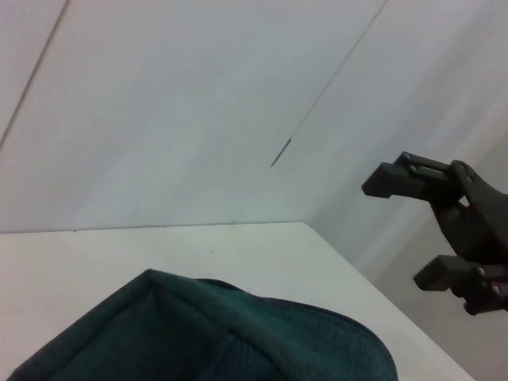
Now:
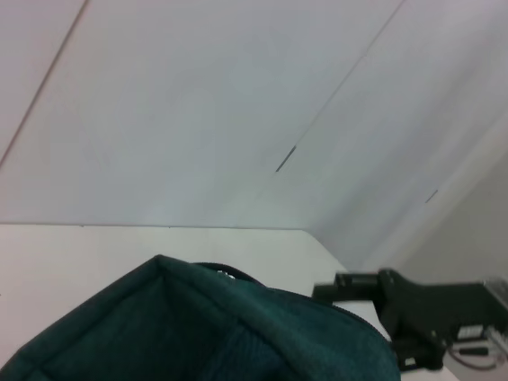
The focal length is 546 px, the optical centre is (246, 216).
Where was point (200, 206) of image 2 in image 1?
[195, 204]
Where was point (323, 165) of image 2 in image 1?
[318, 157]
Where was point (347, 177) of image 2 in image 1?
[343, 167]
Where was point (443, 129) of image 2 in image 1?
[439, 114]
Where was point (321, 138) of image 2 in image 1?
[316, 130]
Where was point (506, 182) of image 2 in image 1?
[503, 164]
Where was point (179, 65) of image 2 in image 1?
[168, 63]
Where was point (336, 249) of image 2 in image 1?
[335, 238]
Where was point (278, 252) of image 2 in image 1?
[276, 246]
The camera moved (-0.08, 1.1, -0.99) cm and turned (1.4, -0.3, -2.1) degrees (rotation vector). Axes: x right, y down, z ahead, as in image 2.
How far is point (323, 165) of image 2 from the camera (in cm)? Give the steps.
Match in image 1: (318, 157)
Lens distortion: small
Corrected for the turn = (318, 157) rotated by (-1.4, 0.3, 2.1) degrees = (323, 173)
Shift in y = 173 - 165 = 8 px, too small to triangulate
Depth ≈ 79.4 cm
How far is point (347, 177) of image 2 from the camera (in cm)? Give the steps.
Match in image 1: (343, 167)
Lens distortion: small
Corrected for the turn = (343, 167) rotated by (-1.4, 0.3, 2.1) degrees = (347, 184)
Shift in y = 184 - 177 = 7 px, too small to triangulate
Depth ≈ 88.4 cm
